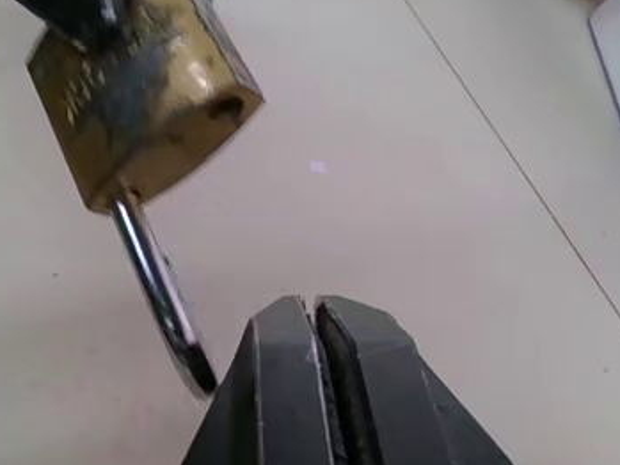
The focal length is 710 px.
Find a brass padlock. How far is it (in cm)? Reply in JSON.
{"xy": [141, 107], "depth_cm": 8.7}
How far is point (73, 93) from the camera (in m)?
0.094
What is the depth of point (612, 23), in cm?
36.2
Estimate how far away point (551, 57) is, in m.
0.368
